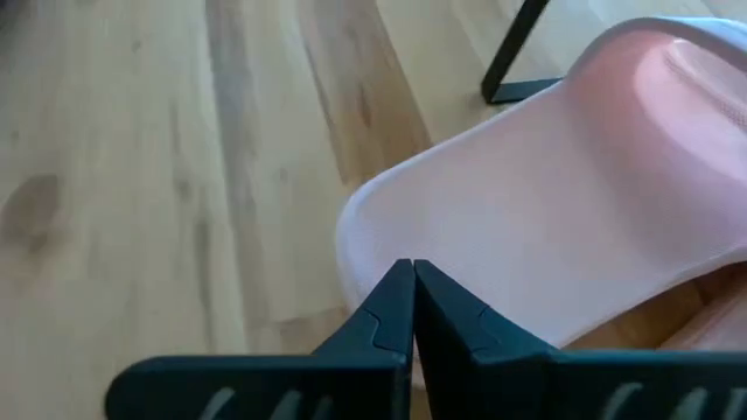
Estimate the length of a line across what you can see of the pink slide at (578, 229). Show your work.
True size ≈ 8.9 cm
Opposite edges: (519, 105), (618, 314)
Size in the image = √((618 − 519)² + (314 − 105)²) = 231 px
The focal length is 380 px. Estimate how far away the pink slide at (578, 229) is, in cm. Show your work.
Depth = focal length × true size ÷ size in the image = 380 × 8.9 ÷ 231 = 14.6 cm
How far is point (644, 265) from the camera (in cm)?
13.9
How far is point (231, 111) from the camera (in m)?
0.162
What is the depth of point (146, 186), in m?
0.142
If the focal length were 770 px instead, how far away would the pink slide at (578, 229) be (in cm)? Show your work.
Depth = focal length × true size ÷ size in the image = 770 × 8.9 ÷ 231 = 29.7 cm
